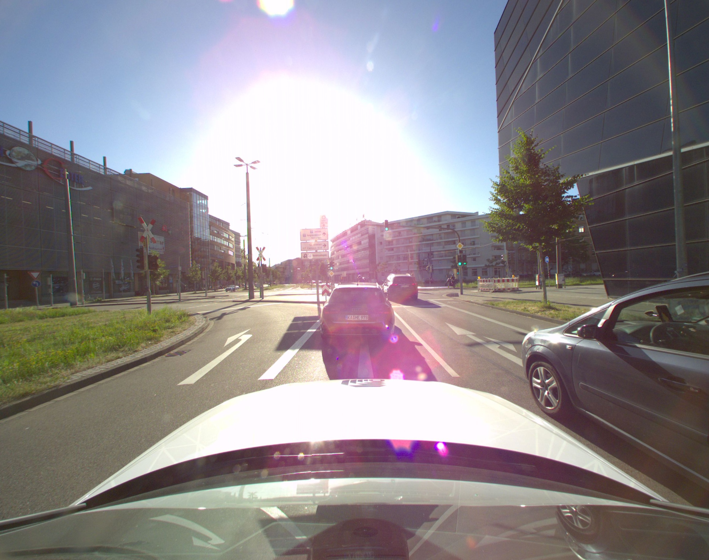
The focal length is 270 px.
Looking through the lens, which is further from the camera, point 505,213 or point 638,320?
point 505,213

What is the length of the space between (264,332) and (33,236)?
2034 inches

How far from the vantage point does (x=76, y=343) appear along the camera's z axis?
276 inches

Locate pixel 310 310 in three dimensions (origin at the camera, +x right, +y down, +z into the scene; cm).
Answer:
(-239, 157, 1306)

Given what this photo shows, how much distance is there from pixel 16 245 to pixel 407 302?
52.7m

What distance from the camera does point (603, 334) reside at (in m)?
2.25

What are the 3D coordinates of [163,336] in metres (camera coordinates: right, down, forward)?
(-5.57, 1.64, 7.56)

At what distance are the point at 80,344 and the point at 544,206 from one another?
15038 mm

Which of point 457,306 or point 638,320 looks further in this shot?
point 457,306

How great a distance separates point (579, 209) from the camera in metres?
10.4

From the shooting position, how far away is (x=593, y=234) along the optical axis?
1353cm

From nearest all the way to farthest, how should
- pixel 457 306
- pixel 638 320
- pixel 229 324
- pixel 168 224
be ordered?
pixel 638 320, pixel 229 324, pixel 457 306, pixel 168 224

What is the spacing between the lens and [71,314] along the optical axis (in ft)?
53.2

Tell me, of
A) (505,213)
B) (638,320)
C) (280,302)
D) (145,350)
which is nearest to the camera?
(638,320)

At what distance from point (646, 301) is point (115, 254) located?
67.6 metres

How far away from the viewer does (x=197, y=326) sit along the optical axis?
9.22 m

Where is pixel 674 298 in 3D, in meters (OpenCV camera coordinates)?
(2.79, 0.18, 2.35)

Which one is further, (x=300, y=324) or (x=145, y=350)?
(x=300, y=324)

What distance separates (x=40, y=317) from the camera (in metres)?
15.4

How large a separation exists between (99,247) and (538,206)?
210ft

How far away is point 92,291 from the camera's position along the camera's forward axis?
45.3 meters

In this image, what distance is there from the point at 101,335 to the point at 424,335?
949 cm

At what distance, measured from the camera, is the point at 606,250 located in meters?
12.9
